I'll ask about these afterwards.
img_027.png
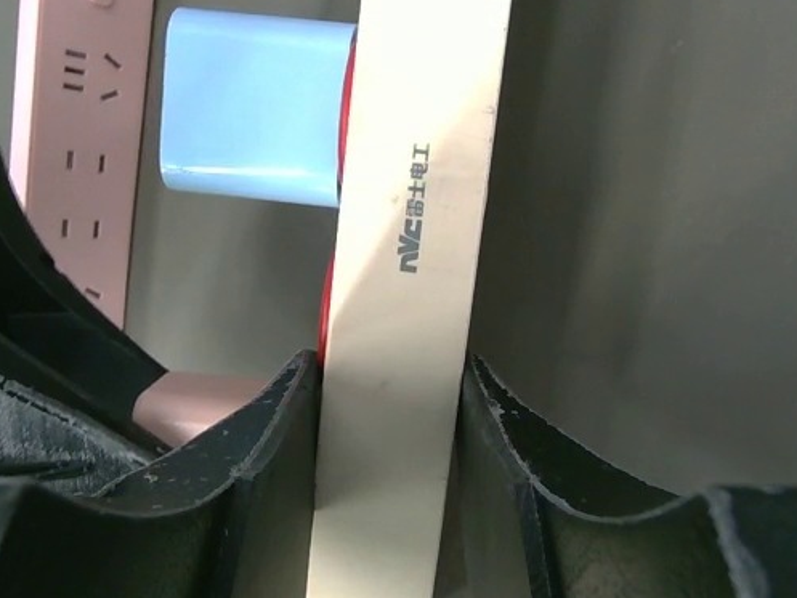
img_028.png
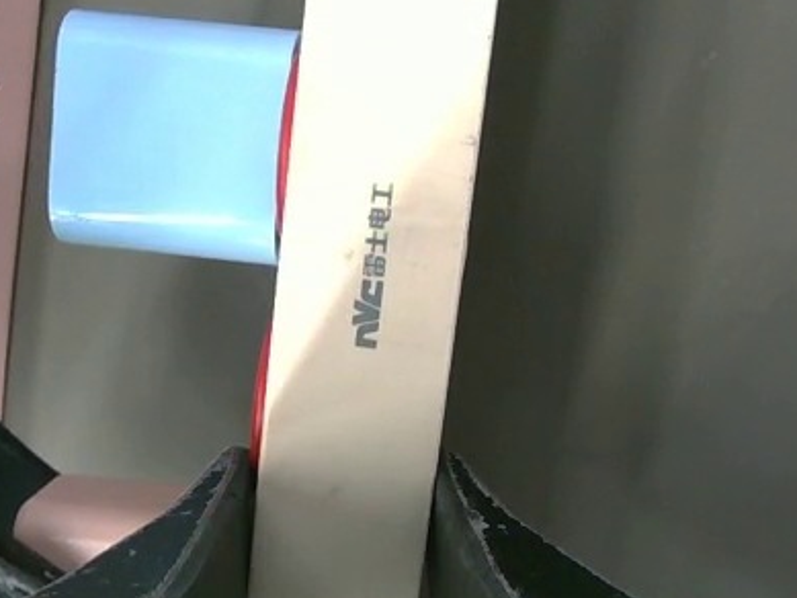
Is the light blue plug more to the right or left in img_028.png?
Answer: left
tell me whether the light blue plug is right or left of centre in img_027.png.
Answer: left
